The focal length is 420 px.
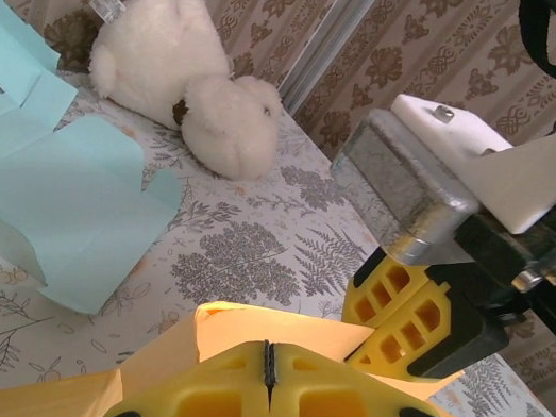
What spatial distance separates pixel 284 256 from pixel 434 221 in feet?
1.19

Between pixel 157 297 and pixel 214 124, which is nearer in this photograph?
pixel 157 297

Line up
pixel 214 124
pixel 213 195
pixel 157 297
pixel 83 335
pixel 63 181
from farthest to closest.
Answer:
pixel 213 195 → pixel 214 124 → pixel 63 181 → pixel 157 297 → pixel 83 335

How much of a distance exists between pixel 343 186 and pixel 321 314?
0.33 m

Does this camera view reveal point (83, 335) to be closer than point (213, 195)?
Yes

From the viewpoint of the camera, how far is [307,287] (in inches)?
17.45

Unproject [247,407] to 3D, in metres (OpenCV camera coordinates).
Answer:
(-0.005, 0.031, 0.064)

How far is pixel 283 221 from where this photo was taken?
0.50m

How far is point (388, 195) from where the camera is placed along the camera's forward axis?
10.9 centimetres

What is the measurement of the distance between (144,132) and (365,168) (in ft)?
1.33

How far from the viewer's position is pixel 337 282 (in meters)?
0.48

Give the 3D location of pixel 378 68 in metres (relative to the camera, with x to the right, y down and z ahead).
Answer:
(0.172, -0.238, 0.713)

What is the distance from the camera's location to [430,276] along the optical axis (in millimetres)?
161

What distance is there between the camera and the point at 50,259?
297 millimetres

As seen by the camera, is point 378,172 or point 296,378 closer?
point 296,378

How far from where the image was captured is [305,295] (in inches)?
17.07

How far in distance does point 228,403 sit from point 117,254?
287mm

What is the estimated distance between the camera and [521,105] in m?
0.58

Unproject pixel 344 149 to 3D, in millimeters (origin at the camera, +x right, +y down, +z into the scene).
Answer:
(20, -17, 123)

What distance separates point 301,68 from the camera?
2.557 feet

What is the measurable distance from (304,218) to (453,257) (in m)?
0.42

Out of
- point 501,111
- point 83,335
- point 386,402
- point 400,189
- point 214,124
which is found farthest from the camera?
point 501,111

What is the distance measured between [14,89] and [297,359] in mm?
422
